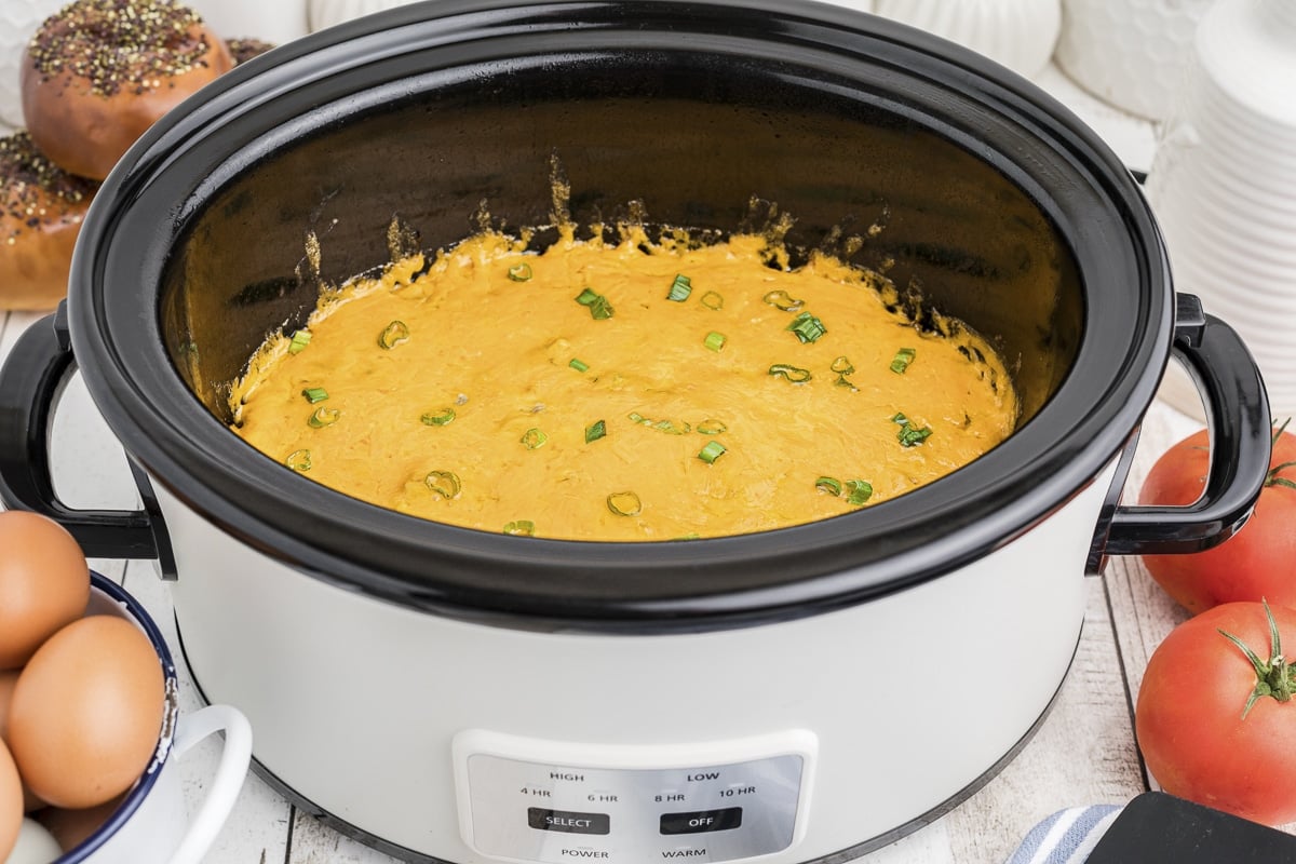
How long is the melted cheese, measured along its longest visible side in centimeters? It's 26.8 cm long.
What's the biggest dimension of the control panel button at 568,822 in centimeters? 2.5 cm or so.
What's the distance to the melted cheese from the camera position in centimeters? Estimated at 77.4 cm.
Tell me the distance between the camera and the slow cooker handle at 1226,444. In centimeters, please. Depth: 69.4 cm.
